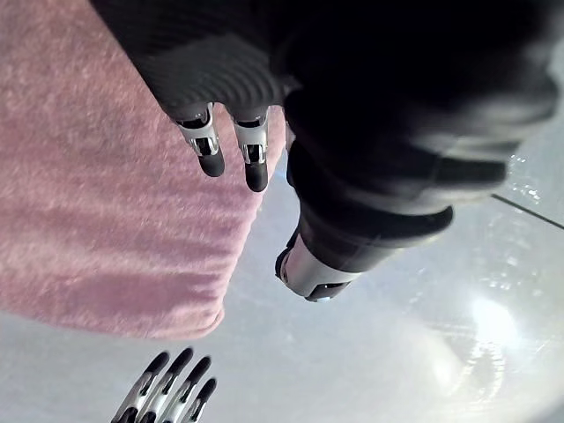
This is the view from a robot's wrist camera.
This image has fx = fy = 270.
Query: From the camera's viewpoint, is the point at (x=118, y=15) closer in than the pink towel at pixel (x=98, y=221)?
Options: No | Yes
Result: Yes
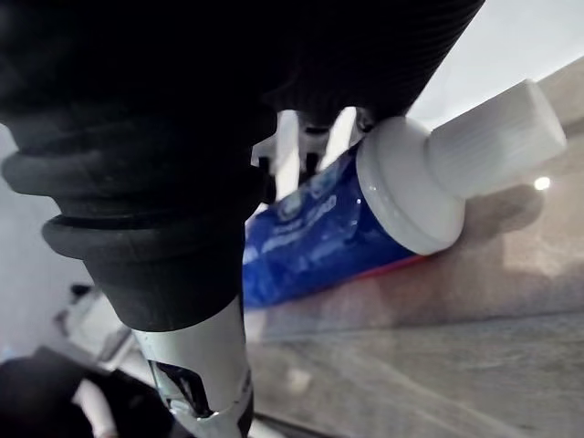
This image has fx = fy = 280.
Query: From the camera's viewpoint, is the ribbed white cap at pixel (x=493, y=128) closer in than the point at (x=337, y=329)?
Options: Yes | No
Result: Yes
